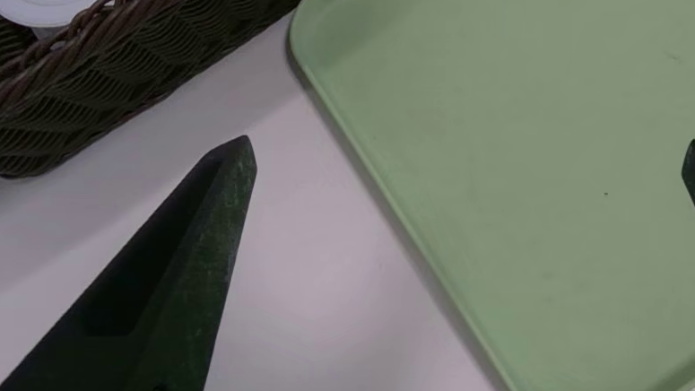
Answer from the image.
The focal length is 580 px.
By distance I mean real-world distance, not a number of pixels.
The Euclidean distance from the point at (x=341, y=200) to the point at (x=526, y=304) measures 104 mm.
The range from the camera to the point at (x=463, y=250) is 271 mm.
Out of the point at (x=447, y=308) and the point at (x=140, y=272), the one further from the camera is the point at (x=447, y=308).
